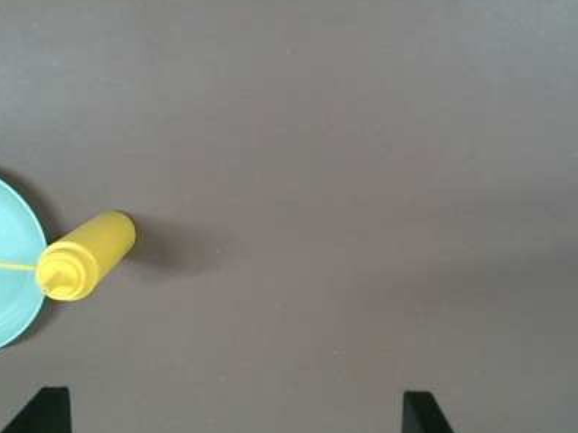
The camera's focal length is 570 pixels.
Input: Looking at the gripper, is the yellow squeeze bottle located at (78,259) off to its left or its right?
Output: left
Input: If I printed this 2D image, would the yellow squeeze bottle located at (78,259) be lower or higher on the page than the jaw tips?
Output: higher
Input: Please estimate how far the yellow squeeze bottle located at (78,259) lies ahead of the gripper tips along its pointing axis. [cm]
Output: 26.0
